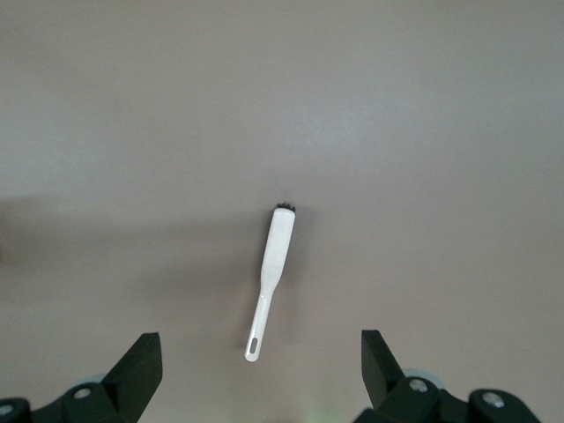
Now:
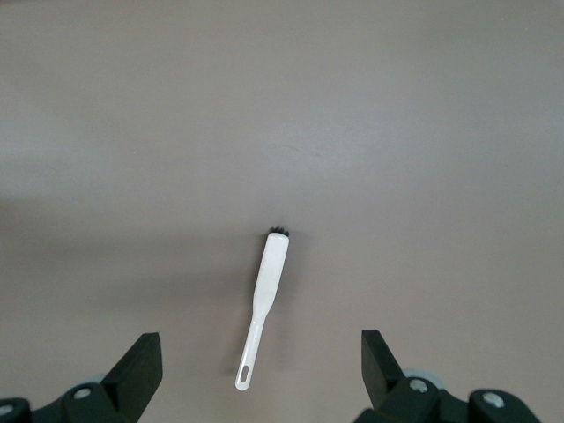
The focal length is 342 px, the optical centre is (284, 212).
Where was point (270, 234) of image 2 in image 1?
[276, 210]
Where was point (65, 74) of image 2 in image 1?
[70, 54]
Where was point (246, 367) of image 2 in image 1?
[255, 339]
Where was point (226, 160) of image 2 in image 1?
[232, 137]
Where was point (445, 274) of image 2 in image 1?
[453, 247]
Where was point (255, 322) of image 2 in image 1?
[263, 296]
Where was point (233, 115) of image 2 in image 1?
[238, 91]
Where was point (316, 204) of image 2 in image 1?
[322, 179]
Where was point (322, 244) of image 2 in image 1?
[329, 219]
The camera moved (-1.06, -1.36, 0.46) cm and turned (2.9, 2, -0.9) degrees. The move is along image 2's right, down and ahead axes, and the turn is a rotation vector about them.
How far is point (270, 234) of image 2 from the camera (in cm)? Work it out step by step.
In image 1: (276, 210)
Lens distortion: small
With the camera's turn undone = (276, 210) rotated by (-2.9, -2, 0.9) degrees = (264, 227)
Disparity in y = 227 - 234 = -7 px, too small to triangulate
Estimated depth ≈ 61.3 cm
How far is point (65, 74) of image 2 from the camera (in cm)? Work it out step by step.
In image 1: (70, 54)
Lens distortion: small
With the camera's turn undone = (70, 54) rotated by (-2.9, -2, 0.9) degrees = (60, 68)
Disparity in y = 68 - 74 = -6 px, too small to triangulate
Estimated depth ≈ 60.7 cm
